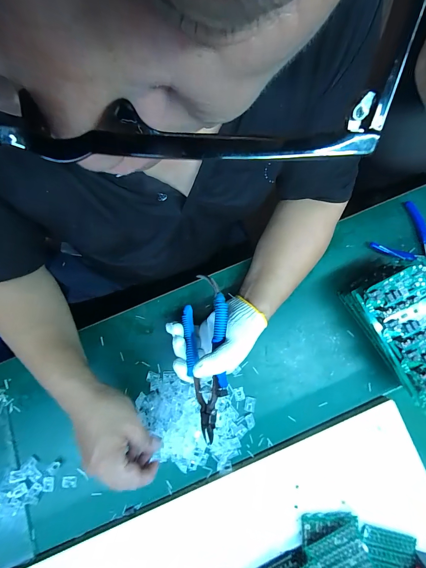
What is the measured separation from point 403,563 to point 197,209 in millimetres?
608

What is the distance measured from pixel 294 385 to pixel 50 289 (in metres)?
0.420

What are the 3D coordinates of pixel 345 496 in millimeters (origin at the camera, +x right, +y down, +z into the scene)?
(206, 330, 436)

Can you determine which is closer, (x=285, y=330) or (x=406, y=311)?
(x=406, y=311)

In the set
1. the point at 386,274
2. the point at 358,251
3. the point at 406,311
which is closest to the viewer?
the point at 406,311

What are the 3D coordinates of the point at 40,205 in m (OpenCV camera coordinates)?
(-0.175, -0.080, 0.269)

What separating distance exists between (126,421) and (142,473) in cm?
6.4

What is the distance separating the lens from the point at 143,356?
0.459 m

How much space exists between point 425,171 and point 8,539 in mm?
919

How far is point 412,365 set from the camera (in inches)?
15.20

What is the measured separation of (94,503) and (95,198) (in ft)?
1.541

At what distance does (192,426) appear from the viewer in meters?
0.435

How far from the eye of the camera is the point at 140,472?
1.131 feet

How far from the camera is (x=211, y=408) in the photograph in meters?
0.364

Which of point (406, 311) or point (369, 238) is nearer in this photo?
point (406, 311)

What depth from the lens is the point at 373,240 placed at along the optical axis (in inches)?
18.54

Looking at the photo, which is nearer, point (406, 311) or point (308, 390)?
point (406, 311)

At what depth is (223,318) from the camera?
0.376 m

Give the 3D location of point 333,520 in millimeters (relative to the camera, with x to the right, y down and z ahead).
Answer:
(185, 360, 429)

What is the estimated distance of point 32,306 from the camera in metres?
0.389

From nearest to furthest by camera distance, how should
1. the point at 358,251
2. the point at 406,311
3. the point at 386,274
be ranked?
1. the point at 406,311
2. the point at 386,274
3. the point at 358,251

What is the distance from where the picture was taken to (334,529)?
0.425 meters

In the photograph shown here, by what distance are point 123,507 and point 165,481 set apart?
3.09 inches
